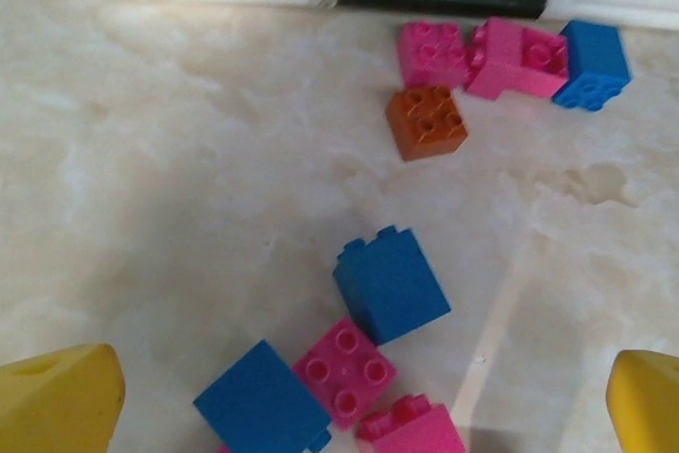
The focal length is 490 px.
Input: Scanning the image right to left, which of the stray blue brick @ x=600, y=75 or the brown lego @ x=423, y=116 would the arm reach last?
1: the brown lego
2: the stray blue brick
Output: 1
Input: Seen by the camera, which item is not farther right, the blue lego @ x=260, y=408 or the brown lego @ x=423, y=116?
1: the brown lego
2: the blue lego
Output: 2
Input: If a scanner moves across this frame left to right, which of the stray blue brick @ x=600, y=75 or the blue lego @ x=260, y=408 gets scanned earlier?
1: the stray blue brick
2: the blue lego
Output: 2
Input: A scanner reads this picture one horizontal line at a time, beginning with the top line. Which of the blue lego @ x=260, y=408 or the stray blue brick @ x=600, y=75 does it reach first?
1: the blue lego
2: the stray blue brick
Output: 2
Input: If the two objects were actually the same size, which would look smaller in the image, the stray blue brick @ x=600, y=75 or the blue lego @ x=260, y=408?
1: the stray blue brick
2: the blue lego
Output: 1
